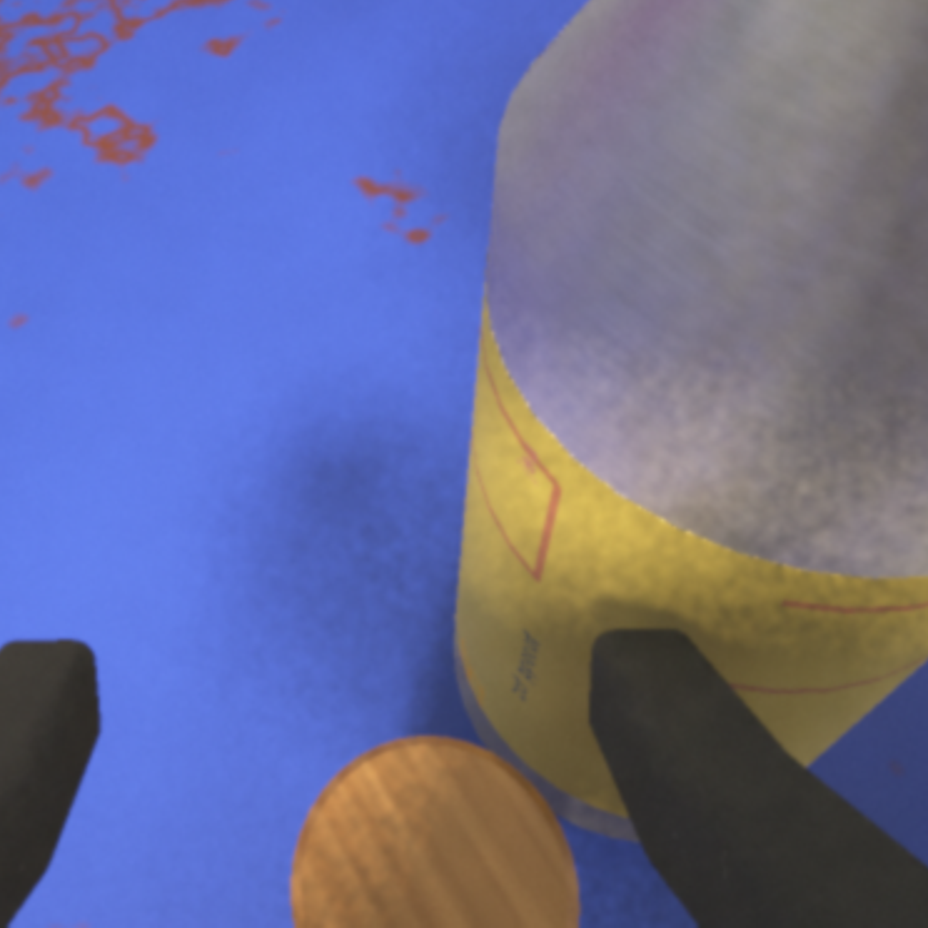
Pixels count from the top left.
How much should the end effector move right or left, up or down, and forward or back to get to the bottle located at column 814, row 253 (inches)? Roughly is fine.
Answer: right: 1 / up: 2 / back: 1
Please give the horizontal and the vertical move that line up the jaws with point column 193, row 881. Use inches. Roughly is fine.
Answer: left: 1 / down: 3
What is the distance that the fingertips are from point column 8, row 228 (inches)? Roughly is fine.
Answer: 8
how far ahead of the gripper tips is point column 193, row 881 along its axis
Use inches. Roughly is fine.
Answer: 2
